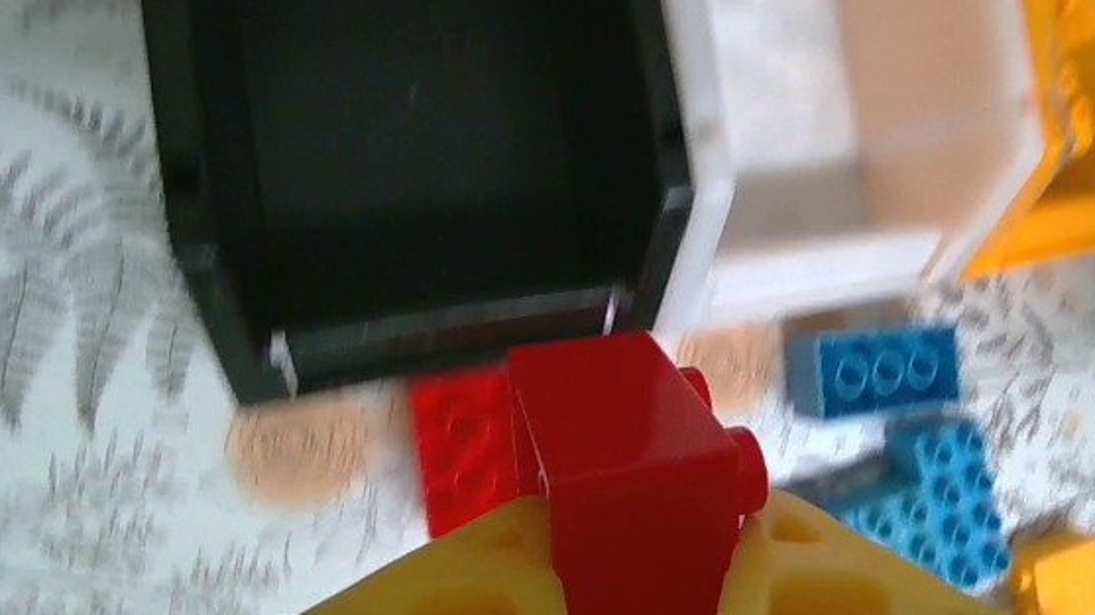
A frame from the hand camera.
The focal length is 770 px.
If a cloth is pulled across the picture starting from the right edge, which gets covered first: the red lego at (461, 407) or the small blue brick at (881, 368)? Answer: the small blue brick
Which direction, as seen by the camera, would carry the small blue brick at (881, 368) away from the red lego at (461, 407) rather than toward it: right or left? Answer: right
